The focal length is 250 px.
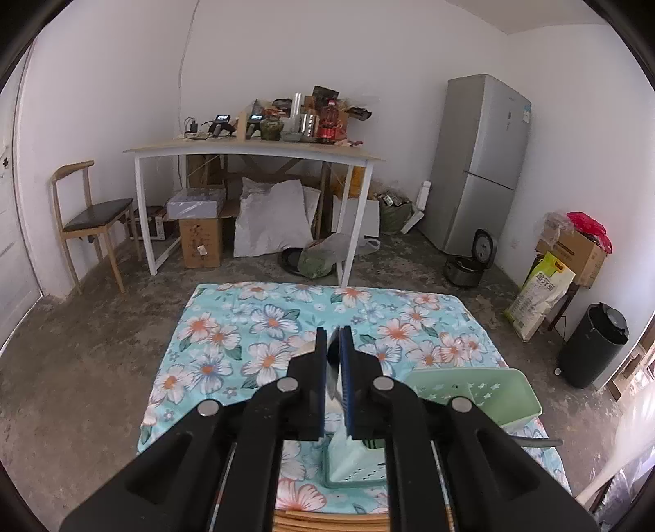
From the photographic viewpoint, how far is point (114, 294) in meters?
0.988

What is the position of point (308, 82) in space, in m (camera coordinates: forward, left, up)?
(1.647, 0.159, 1.617)

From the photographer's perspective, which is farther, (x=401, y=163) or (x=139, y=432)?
(x=401, y=163)

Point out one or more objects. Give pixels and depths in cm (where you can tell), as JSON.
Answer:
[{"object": "white table", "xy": [254, 152], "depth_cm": 91.5}, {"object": "metal spoon", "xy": [333, 385]}, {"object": "pale green slotted basket", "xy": [471, 393]}, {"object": "black bin", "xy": [594, 348]}, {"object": "fridge", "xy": [483, 164], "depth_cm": 154.1}, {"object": "white spoon", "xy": [614, 463]}]

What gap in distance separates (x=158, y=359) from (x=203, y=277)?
0.577 meters

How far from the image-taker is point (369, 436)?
6.7cm

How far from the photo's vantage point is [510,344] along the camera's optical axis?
1119 mm

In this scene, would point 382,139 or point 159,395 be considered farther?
point 382,139

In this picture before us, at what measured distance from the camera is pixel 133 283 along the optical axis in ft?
3.587

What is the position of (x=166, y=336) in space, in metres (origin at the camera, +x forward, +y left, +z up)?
(0.881, 0.678, -0.255)

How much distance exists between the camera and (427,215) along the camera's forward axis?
7.097ft

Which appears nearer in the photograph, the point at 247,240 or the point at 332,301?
the point at 332,301

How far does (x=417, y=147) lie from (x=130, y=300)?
2454 mm

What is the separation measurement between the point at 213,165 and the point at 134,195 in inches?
27.03

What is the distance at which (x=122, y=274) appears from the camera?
1.131 m

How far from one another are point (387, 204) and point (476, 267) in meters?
0.898

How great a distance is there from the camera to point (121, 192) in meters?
1.275

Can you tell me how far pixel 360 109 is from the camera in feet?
5.615
